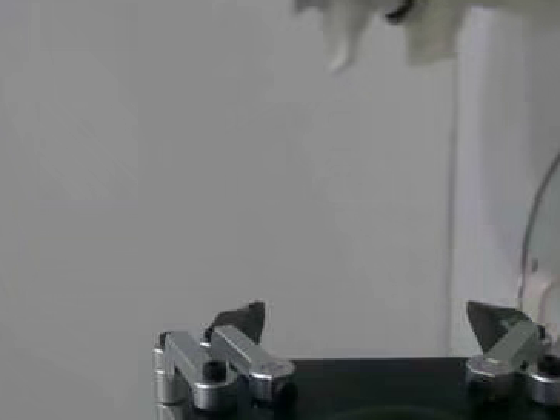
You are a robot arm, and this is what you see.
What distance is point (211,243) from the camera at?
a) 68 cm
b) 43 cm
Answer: a) 68 cm
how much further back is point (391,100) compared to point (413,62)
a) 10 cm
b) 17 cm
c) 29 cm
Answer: c) 29 cm
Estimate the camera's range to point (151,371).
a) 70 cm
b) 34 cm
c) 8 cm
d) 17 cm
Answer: a) 70 cm
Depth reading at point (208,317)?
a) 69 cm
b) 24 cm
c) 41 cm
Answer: a) 69 cm
